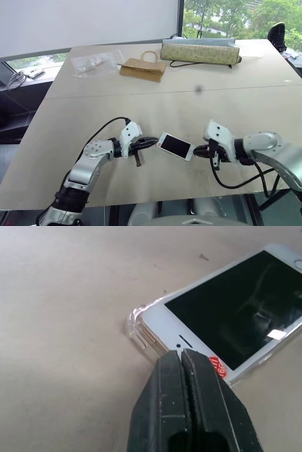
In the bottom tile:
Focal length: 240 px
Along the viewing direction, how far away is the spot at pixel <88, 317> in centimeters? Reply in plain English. The image puts the spot at pixel <88, 317> at a depth of 12.3 cm.
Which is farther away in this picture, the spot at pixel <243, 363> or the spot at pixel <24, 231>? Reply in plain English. Checking the spot at pixel <243, 363> against the spot at pixel <24, 231>, the farther from the camera turns out to be the spot at pixel <24, 231>.
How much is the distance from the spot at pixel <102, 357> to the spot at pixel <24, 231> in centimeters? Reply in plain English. The distance separating the spot at pixel <102, 357> and the spot at pixel <24, 231> is roughly 11.6 cm.
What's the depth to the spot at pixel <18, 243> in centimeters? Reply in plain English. The depth at the spot at pixel <18, 243> is 15.5 cm.
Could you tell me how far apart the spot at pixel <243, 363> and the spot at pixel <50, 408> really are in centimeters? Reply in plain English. Between the spot at pixel <243, 363> and the spot at pixel <50, 408>, the distance is 8.6 cm.
